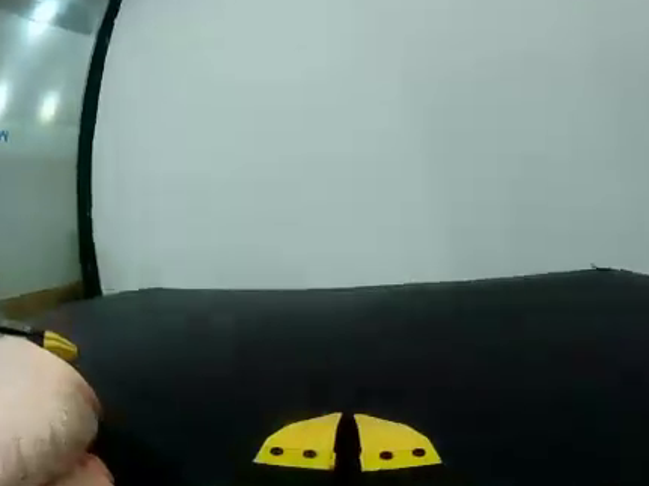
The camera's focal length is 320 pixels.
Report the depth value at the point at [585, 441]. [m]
0.085 m.
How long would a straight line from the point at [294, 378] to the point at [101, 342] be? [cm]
About 26.6 cm apart.
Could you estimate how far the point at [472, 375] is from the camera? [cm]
The camera is 16.7 cm from the point at [472, 375].
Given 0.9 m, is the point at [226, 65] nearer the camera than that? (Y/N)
Y
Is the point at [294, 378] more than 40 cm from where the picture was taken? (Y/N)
N
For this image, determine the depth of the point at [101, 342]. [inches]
11.7 in or so.
